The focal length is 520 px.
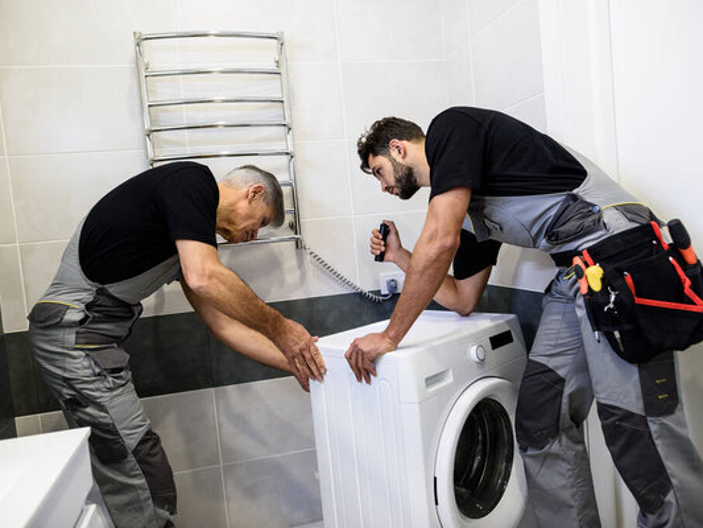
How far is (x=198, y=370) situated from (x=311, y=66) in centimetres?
140

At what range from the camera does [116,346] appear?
1.71m

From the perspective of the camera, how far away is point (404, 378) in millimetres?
1411

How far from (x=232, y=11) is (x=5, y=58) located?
89 centimetres

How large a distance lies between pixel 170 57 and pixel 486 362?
171 centimetres

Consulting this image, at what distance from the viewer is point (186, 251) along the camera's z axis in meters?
1.48

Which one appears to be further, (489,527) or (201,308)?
(201,308)

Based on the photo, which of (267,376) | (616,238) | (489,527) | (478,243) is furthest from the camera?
(267,376)

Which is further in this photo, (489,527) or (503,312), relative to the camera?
(503,312)

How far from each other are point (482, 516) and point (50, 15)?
238cm

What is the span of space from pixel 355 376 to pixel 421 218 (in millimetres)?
1095

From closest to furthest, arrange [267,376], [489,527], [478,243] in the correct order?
[489,527] < [478,243] < [267,376]

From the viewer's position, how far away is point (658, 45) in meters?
1.52

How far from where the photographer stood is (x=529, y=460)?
4.98 ft

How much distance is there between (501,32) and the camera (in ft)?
6.40

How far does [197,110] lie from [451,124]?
1209 mm

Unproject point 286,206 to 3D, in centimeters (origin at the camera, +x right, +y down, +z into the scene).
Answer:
(-28, -25, 225)

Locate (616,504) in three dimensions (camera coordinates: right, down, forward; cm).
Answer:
(87, 79, 172)

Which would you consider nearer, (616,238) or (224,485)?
(616,238)

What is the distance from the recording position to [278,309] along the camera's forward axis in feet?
7.41

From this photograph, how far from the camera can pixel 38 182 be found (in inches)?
79.8

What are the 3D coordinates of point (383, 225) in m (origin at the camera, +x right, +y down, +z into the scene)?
(0.13, -0.16, 2.11)

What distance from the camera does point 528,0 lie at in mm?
1781
